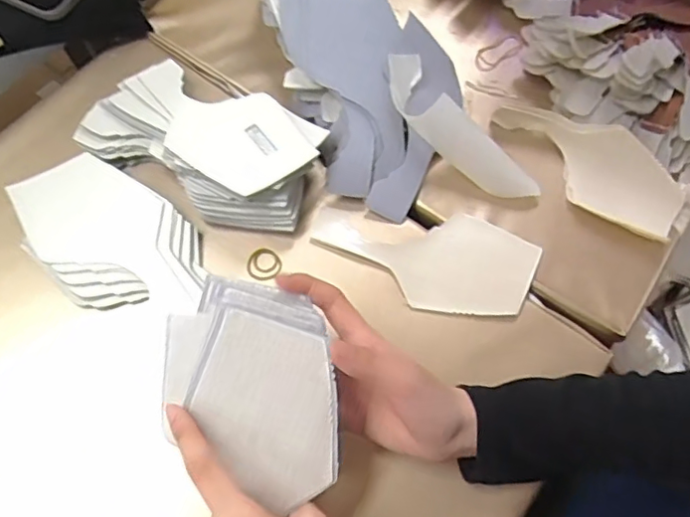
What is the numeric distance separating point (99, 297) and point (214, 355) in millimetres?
146

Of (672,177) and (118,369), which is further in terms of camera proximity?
(672,177)

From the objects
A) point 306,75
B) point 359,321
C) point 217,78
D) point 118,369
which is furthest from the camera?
point 217,78

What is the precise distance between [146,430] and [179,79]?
29.3cm

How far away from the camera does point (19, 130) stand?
0.505m

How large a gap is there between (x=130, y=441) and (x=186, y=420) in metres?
0.102

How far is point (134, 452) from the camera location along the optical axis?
16.33 inches

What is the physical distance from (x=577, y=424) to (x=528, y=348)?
73mm

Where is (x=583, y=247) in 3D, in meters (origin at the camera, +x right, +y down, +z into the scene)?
(0.198, -0.010, 0.477)

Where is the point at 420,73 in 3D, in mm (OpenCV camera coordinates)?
(64, -158, 485)

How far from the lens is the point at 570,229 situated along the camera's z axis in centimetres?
48.1

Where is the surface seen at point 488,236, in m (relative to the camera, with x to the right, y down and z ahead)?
(0.120, -0.019, 0.479)

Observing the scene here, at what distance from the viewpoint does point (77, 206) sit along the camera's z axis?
46.8 cm

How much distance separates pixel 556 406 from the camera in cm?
40.2

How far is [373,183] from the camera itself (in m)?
0.482

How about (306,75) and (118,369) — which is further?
(306,75)

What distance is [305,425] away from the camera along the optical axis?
13.89 inches

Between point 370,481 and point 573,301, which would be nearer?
point 370,481

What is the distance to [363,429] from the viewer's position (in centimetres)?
39.7

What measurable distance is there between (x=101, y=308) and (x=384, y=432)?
0.769 feet

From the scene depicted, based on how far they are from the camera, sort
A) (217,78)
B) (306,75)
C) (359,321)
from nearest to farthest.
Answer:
(359,321)
(306,75)
(217,78)

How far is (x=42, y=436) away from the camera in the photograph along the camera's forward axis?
0.422 metres

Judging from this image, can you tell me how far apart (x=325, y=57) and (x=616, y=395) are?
0.340 metres
